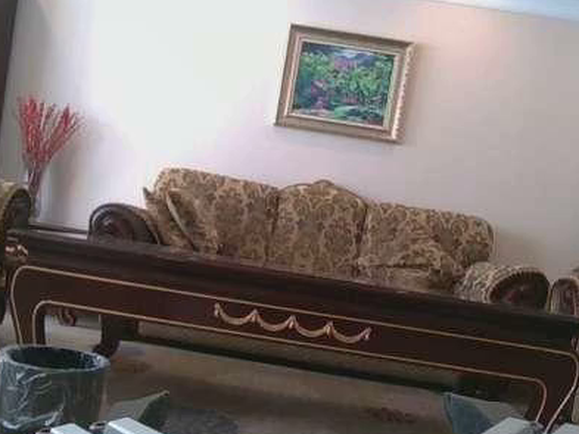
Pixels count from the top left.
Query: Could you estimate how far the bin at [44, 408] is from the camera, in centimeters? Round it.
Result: 112
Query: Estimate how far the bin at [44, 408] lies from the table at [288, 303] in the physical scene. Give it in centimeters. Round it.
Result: 73
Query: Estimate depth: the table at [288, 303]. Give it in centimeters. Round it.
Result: 165
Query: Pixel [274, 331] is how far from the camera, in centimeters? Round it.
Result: 165
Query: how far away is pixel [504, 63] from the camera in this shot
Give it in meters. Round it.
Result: 3.79
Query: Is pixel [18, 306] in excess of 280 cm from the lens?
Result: No.
